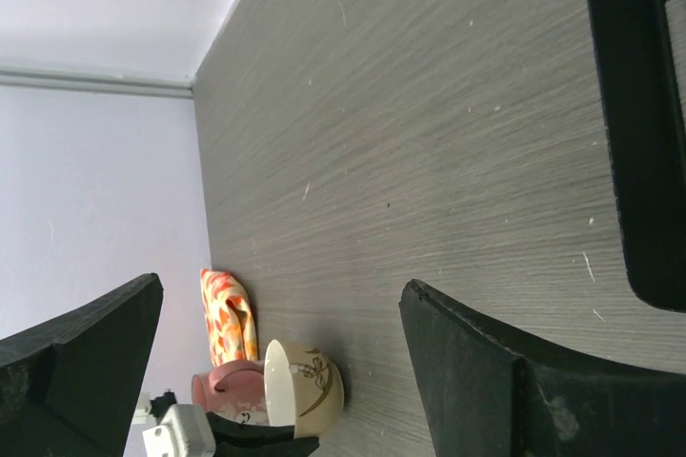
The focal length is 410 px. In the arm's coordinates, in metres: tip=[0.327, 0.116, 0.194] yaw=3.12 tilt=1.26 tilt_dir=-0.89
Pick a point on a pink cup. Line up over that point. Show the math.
Pink cup: at (226, 387)
Spot straight below the gripper: (568, 256)
Offset right in the image: about -0.359 m
Offset up in the image: about -0.201 m
Image right, in the arm's axes = (cos(yaw), sin(yaw)) = (cos(3.12), sin(3.12)) = (-1.000, 0.022)
Image up, in the arm's axes = (-sin(yaw), cos(yaw)) = (-0.022, -1.000)
Move = offset right * image right + offset up * image up = -0.359 * (-1.000, 0.022) + (-0.201) * (-0.022, -1.000) = (0.363, 0.193) m
New position = tip + move = (0.327, 0.116) + (0.363, 0.193) = (0.690, 0.309) m
Length of the move = sqrt(0.363^2 + 0.193^2) = 0.411 m
Lined up already (within 0.02 m)? 0.411 >= 0.02, so no
